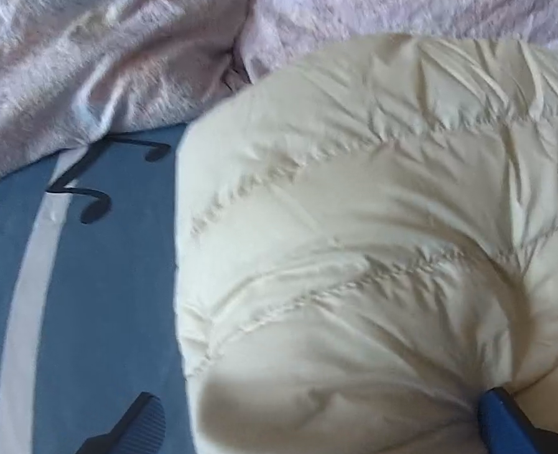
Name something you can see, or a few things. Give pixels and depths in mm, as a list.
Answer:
- crumpled lilac duvet [46, 40]: 253 mm

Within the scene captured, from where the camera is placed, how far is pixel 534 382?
3.56 inches

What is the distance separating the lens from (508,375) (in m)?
0.090

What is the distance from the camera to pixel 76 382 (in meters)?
0.167

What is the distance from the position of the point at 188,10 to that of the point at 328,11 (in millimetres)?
112

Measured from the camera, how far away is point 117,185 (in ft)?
0.884

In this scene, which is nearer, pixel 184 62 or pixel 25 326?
pixel 25 326

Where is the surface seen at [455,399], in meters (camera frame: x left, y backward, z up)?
(-0.045, -0.085, -0.044)

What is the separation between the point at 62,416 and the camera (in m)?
0.154

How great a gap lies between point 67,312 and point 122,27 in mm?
218

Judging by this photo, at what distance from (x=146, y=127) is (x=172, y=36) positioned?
0.080 meters

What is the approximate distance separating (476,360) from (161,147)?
0.276 m

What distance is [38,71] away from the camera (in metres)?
0.251

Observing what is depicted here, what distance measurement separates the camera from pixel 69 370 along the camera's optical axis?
0.172 metres

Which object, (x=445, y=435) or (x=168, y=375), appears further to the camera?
(x=168, y=375)

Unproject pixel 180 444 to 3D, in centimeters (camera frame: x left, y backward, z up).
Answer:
(4.7, -14.7, -9.3)

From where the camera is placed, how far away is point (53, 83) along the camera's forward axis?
25.2 cm

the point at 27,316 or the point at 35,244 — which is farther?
the point at 35,244
